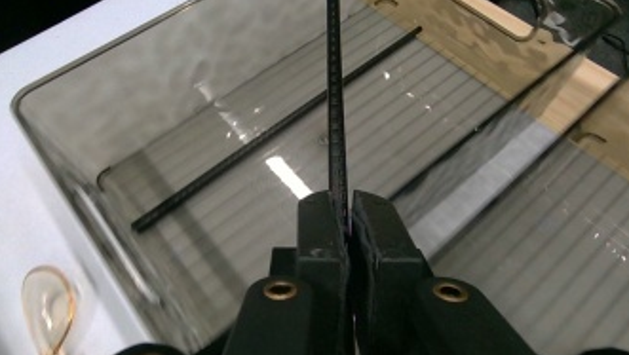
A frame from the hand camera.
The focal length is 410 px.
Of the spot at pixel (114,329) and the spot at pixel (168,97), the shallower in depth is the spot at pixel (114,329).
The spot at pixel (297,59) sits 29.8 cm from the camera.
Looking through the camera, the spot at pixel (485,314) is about 6.2 cm away.
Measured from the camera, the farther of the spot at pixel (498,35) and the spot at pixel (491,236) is the spot at pixel (498,35).
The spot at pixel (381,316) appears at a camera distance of 7.2 cm.
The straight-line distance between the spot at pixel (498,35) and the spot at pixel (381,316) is 25.4 cm.
